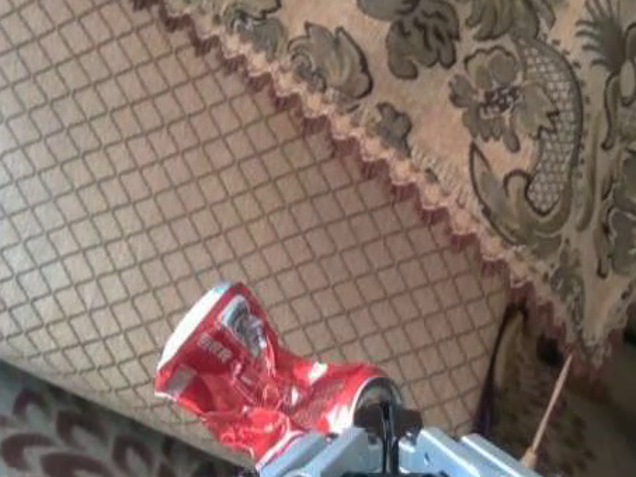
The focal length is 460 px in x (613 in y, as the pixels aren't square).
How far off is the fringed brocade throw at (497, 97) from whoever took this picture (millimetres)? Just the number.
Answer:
305
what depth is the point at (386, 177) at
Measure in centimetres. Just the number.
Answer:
33
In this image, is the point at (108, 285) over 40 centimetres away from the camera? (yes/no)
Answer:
Yes
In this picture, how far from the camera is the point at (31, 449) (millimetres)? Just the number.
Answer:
584
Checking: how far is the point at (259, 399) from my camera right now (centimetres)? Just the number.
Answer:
23
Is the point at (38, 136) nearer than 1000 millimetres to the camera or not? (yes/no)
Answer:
Yes
